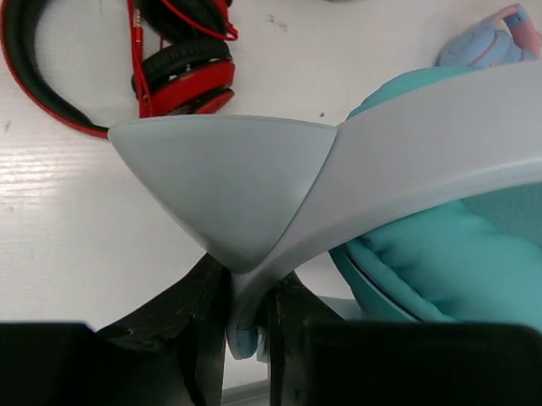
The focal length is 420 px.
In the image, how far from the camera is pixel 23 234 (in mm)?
355

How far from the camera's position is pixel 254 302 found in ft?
0.370

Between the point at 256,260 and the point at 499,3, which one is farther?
the point at 499,3

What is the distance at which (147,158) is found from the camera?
0.107m

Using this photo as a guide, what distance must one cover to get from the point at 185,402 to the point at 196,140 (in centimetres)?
6.1

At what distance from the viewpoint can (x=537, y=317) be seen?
0.098 m

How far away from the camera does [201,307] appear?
90 millimetres

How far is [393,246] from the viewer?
0.104 meters

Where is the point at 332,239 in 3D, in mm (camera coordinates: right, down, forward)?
(14, 8, 94)

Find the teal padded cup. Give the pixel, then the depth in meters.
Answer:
(480,257), 0.100 meters

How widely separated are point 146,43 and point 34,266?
0.224 metres

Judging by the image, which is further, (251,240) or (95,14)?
(95,14)

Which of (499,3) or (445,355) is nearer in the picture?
(445,355)

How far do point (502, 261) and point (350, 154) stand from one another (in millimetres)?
45

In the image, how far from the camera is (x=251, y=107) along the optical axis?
43.9cm

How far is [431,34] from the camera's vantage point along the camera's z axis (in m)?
0.537

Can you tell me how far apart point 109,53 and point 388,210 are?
0.364m

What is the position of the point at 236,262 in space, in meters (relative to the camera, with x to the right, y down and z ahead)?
(-0.009, 0.016, 0.110)
